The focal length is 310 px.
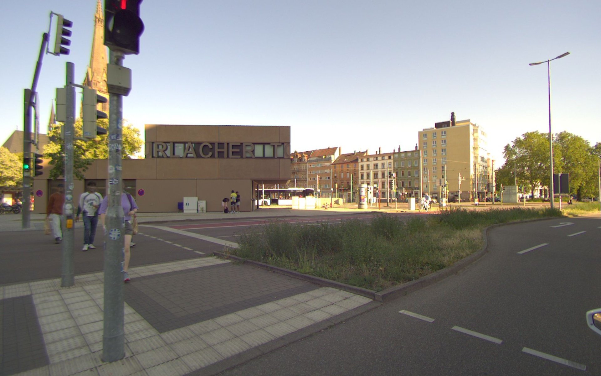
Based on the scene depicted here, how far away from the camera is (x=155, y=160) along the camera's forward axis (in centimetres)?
2722

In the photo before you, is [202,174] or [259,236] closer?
[259,236]

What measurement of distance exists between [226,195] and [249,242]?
1905cm

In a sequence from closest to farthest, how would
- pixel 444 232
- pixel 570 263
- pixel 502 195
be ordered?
pixel 570 263 < pixel 444 232 < pixel 502 195

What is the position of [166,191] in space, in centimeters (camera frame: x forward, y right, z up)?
(2720, -1205, -10)

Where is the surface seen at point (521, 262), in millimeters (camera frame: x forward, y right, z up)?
(6811, 4826, -1527)

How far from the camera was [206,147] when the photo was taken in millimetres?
27801

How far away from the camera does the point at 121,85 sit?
2.74 meters

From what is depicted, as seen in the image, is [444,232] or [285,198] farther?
[285,198]

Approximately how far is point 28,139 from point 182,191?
13.4m

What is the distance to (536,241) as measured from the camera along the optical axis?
9756 mm

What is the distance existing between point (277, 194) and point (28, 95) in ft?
132

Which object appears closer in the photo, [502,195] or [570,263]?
[570,263]

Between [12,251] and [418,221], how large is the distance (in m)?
13.0

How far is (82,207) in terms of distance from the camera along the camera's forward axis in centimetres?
824

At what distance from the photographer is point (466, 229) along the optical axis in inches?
433

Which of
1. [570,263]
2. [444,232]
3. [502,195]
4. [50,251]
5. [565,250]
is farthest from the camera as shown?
[502,195]

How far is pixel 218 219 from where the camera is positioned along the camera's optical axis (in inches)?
675

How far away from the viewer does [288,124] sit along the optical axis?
28.3 m

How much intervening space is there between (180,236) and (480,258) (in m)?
8.87

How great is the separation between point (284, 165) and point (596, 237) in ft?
70.2

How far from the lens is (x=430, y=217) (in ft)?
48.3

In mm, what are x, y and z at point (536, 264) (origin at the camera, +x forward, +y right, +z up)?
(6668, 5044, -1536)
